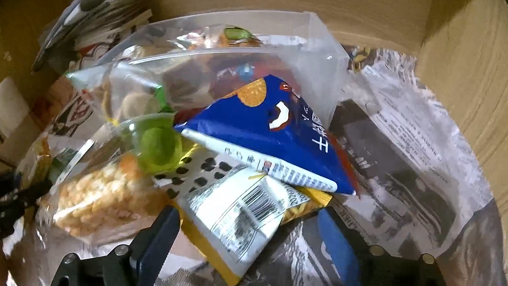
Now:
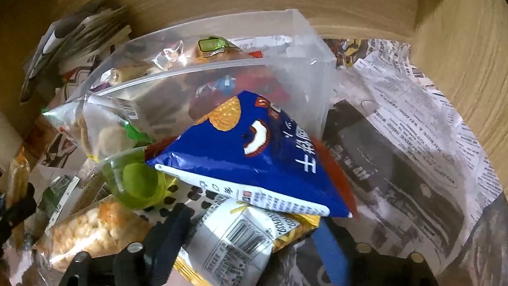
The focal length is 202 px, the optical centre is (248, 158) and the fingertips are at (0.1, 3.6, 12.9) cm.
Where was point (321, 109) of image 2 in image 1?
[330, 104]
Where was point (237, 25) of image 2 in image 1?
[255, 22]
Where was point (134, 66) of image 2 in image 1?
[156, 46]
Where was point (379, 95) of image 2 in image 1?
[383, 99]
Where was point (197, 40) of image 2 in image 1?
[222, 28]
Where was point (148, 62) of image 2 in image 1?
[171, 44]
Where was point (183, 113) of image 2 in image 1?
[201, 95]
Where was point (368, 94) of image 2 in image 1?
[372, 96]
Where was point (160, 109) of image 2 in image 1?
[178, 89]
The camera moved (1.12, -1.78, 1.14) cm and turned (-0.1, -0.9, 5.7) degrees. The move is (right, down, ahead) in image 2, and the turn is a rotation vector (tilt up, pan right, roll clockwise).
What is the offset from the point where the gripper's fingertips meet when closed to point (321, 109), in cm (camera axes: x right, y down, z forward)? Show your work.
Match in image 1: (330, 104)
Lens distortion: too large to triangulate
Estimated depth ≈ 13.9 cm
Right of the camera ≈ 5.4 cm
Down from the camera ≈ -3.6 cm
From the fingertips = (right, down, depth) - fingertips = (5.4, -3.6, 13.9) - (0.1, 3.6, 12.9) = (5.3, -7.2, 1.0) cm
Between the fingers? no
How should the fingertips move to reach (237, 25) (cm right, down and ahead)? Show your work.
Match in image 1: (255, 22)
Lens distortion: too large to triangulate
Estimated depth ≈ 23.2 cm
Right of the camera ≈ -1.4 cm
Down from the camera ≈ -18.0 cm
From the fingertips = (right, down, depth) - fingertips = (-1.4, -18.0, 23.2) - (0.1, 3.6, 12.9) = (-1.5, -21.6, 10.3) cm
Between the fingers? no
